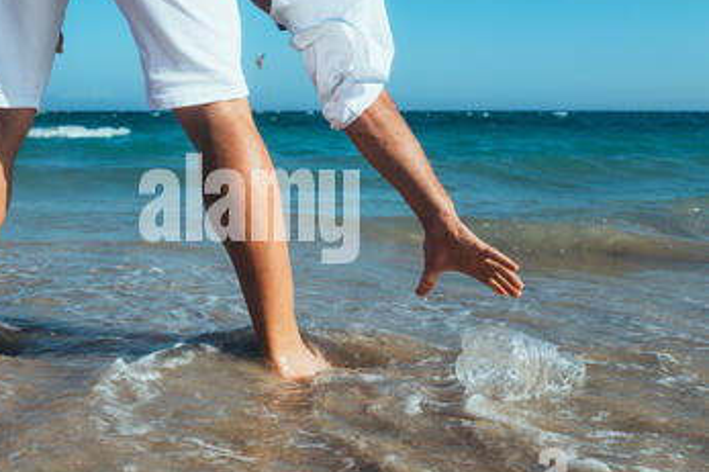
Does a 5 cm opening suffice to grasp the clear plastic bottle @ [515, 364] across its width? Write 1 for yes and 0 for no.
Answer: 0
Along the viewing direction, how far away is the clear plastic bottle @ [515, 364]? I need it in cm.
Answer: 186.5
